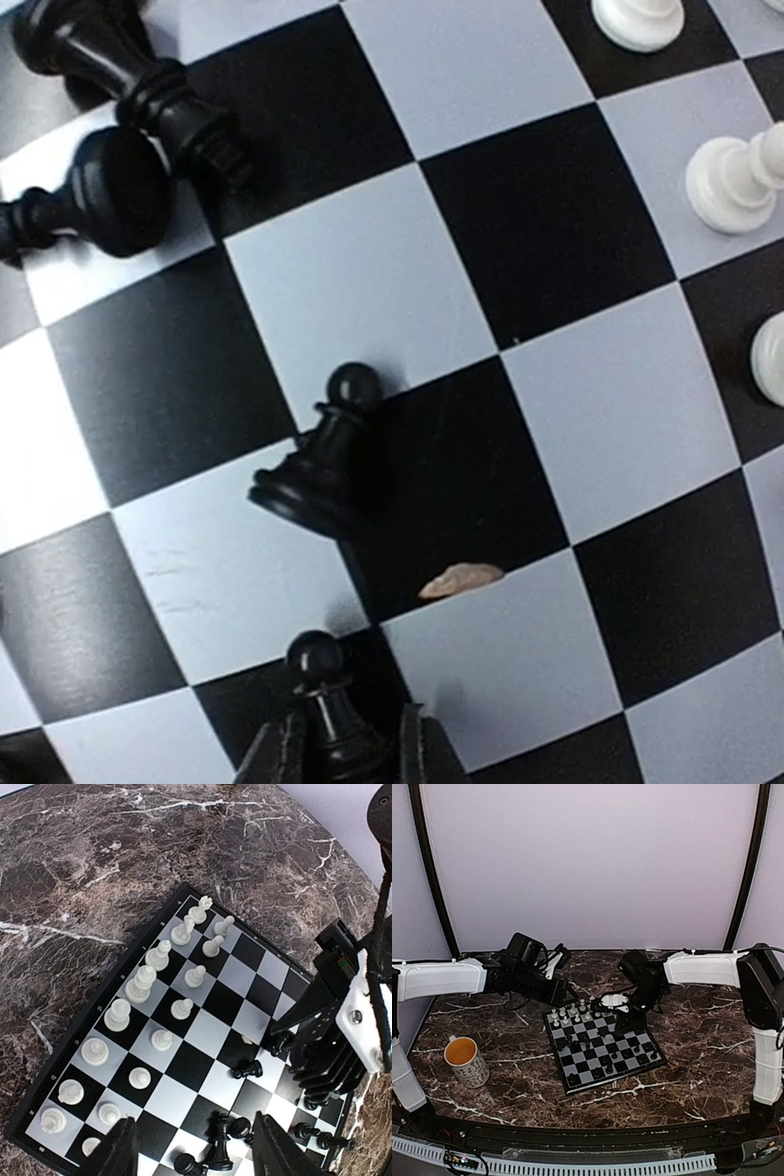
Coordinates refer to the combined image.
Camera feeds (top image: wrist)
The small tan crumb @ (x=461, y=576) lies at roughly 9.9cm from the camera.
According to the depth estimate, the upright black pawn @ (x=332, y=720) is 8.5cm from the camera.
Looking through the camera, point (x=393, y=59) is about 9.9cm away.
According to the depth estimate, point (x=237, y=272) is 9.9cm from the camera.
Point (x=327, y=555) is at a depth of 9.9cm.
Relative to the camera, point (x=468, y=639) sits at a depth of 9.9cm.
